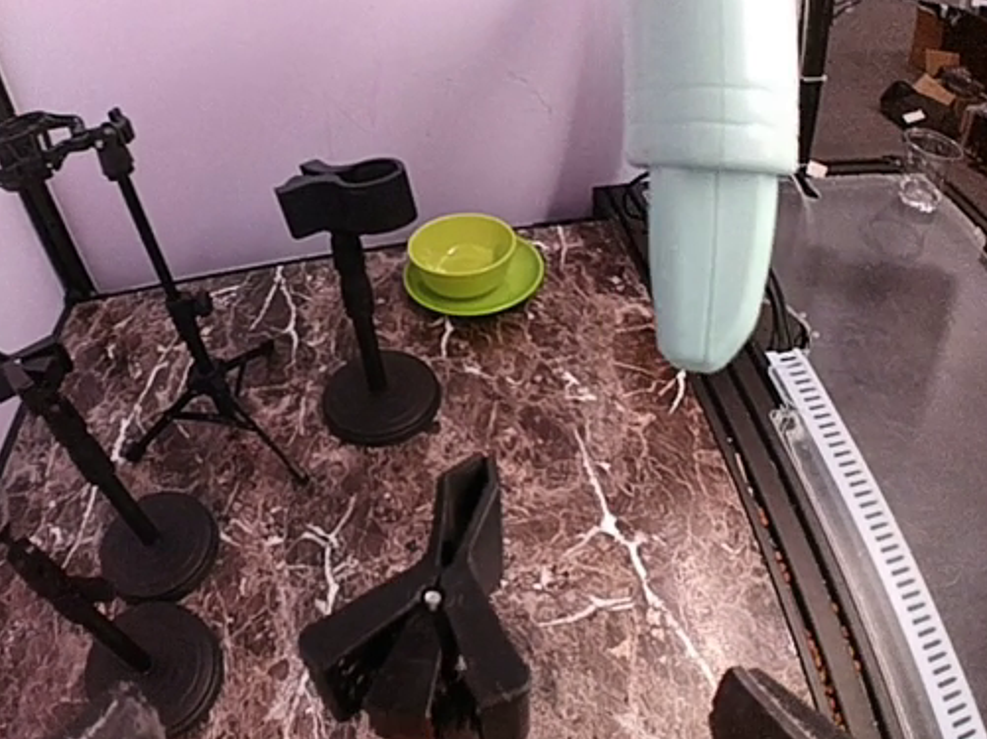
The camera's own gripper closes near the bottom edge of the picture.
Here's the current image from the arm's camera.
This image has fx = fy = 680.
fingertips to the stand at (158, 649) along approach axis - 259 millimetres.
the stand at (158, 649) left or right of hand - Left.
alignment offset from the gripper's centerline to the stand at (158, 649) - 202 millimetres to the left, 286 millimetres down.
